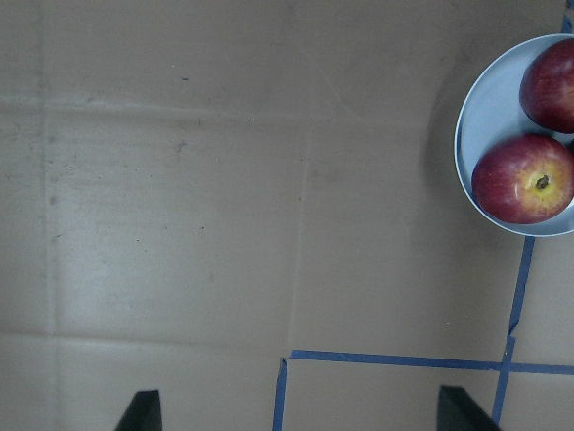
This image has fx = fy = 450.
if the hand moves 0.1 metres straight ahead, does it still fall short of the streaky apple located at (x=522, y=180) yep
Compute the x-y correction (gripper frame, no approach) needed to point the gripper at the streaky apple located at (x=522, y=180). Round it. 8 inches to the right, 3 inches up
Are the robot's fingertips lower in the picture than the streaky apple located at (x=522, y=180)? yep
